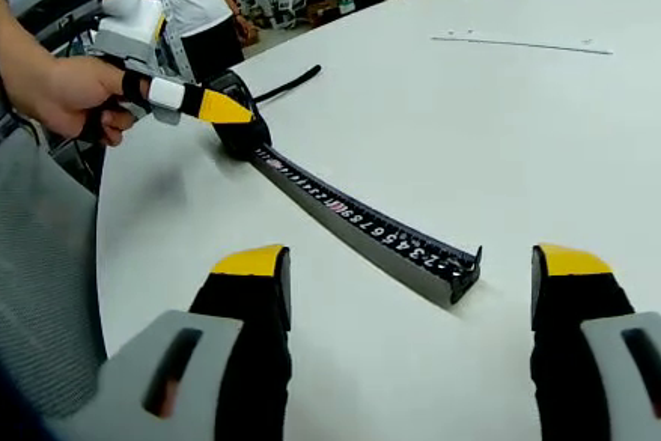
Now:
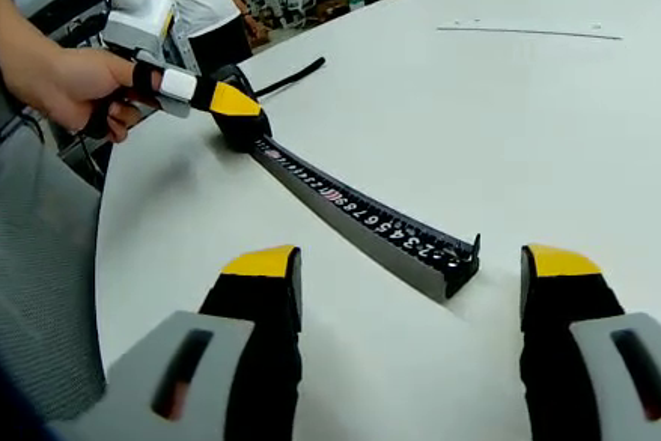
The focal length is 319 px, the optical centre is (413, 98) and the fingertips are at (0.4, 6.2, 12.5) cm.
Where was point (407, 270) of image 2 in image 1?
[413, 278]
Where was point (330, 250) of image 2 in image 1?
[336, 260]
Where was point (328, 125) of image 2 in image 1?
[328, 135]
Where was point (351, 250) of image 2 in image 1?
[358, 260]
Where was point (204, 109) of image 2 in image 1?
[194, 116]
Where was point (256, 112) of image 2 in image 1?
[248, 119]
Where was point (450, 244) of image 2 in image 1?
[454, 255]
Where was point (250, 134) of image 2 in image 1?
[249, 142]
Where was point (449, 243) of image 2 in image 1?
[452, 253]
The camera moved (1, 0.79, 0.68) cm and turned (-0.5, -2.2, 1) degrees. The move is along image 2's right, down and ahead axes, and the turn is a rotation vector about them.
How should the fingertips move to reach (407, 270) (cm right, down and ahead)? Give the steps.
Match in image 1: (413, 278)
Lens distortion: too large to triangulate
Estimated depth ≈ 13.5 cm
Right of the camera ≈ -0.3 cm
Down from the camera ≈ 8.1 cm
Offset = (right, down, depth) - fingertips = (-0.3, 8.1, 13.5) - (0.4, 6.2, 12.5) = (-0.7, 1.9, 1.0) cm
Between the fingers? no
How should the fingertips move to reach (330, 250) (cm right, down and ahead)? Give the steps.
Match in image 1: (336, 260)
Lens distortion: large, but it mostly cancels out here
With the camera's turn undone = (336, 260) rotated by (0.5, 2.2, -1) degrees = (352, 256)
Disparity in x = 352 - 330 = 22 px
Pixels from centre = 352 - 413 = -61 px
Depth = (focal length · move right - pixels from centre · move ahead) / disparity = (319 · 1 - (-61) · 0.68) / 22 = (319 - (-41.48)) / 22 = 360.48 / 22 = 16.4 cm
Right of the camera ≈ -4.8 cm
Down from the camera ≈ 8.8 cm
Offset = (right, down, depth) - fingertips = (-4.8, 8.8, 16.4) - (0.4, 6.2, 12.5) = (-5.2, 2.6, 3.9) cm
Between the fingers? no
